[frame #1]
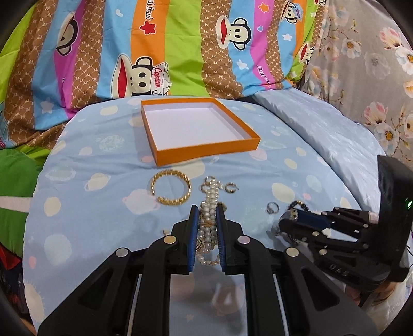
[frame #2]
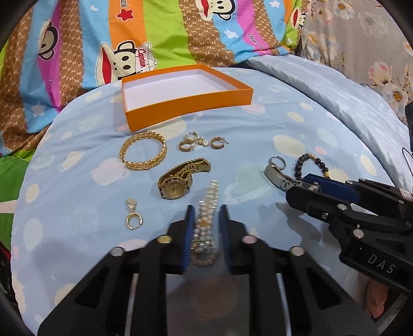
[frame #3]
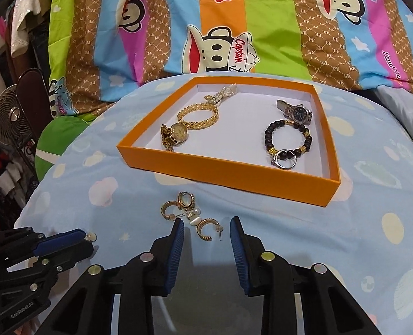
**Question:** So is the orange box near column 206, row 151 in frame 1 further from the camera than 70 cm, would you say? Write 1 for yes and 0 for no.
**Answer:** 0

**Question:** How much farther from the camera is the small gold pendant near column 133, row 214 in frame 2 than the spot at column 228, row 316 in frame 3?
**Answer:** 4.4 cm

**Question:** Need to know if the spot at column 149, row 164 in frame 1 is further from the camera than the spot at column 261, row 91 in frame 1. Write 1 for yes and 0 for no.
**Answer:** 0

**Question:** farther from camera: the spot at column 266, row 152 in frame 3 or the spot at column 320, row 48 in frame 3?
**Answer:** The spot at column 320, row 48 in frame 3

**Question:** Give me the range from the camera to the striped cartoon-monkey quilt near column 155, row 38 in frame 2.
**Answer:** Roughly 39.6 cm

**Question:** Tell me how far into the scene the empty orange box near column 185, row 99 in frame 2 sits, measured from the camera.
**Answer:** Roughly 20.4 cm

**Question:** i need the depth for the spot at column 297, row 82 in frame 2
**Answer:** Roughly 35.6 cm

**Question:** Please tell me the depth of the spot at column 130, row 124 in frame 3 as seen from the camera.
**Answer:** Roughly 27.3 cm

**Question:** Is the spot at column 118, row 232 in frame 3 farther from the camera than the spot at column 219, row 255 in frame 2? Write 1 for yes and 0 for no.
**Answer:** 1

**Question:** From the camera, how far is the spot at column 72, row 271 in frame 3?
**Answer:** Roughly 11.0 cm

